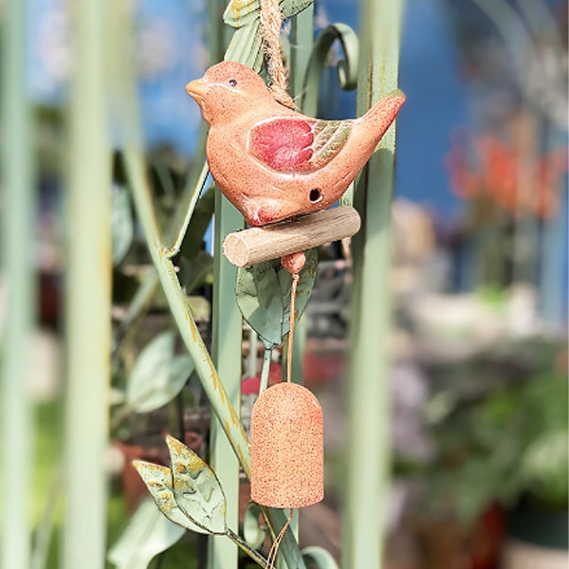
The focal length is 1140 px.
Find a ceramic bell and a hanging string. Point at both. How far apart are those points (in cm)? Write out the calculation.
Ceramic bell: at (287, 448), depth ≈ 50.1 cm
Hanging string: at (291, 325), depth ≈ 52.3 cm
Gap in the image plane ≈ 5.3 cm
Depth gap = 52.3 − 50.1 = 2.2 cm
Distance = √(gap in the image plane² + depth gap²) = √(5.3² + 2.2²) = 5.7 cm
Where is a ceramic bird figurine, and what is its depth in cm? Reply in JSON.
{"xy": [281, 145], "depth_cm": 48.8}
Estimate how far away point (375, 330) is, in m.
0.569
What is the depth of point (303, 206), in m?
0.493
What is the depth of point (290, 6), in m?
0.528
